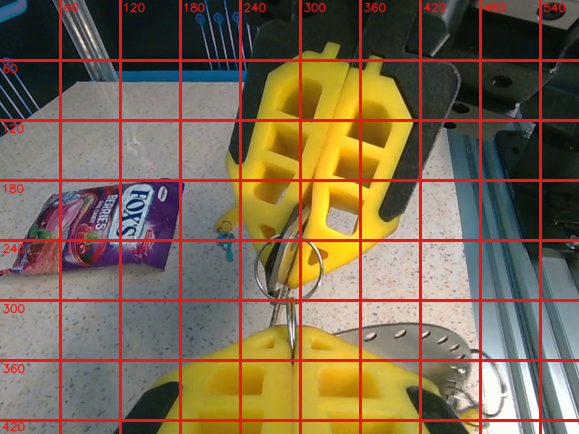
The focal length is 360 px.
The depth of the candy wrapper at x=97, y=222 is thirty-seven centimetres.
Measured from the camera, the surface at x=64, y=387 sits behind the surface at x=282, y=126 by nineteen centimetres.
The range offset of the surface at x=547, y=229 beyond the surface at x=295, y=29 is twenty-four centimetres.
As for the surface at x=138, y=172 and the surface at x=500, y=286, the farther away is the surface at x=138, y=172.
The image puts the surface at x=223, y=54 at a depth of sixty-nine centimetres.
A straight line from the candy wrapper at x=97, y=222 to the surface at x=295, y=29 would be thirty-five centimetres long.
